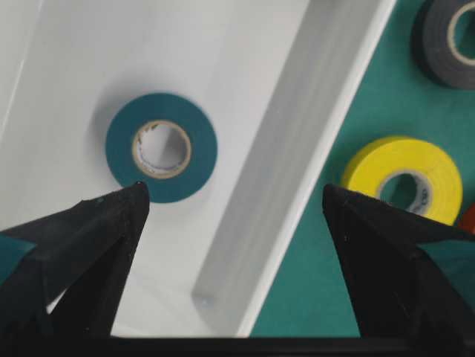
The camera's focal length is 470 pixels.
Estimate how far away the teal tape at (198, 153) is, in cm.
29.1
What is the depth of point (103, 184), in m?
0.316
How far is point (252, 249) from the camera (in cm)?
32.0
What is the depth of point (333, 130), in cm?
27.9
